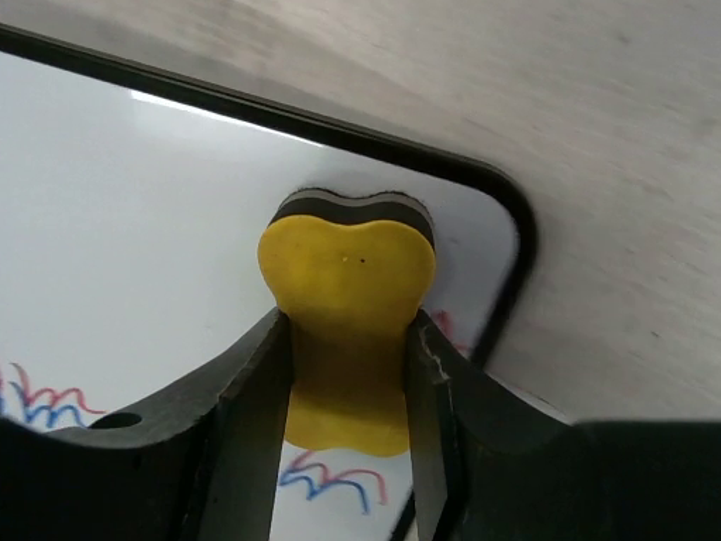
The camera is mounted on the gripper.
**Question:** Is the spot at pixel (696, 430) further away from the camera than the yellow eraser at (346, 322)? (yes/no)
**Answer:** no

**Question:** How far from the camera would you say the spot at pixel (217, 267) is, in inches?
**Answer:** It's 6.2 in away.

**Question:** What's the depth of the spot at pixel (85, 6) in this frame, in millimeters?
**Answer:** The depth is 186 mm.

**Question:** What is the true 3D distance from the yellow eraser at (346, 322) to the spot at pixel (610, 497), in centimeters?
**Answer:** Straight line: 10.3 cm.

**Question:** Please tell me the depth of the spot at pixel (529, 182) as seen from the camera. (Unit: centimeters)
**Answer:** Close to 13.4 cm.

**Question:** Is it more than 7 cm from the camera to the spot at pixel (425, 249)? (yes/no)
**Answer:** yes

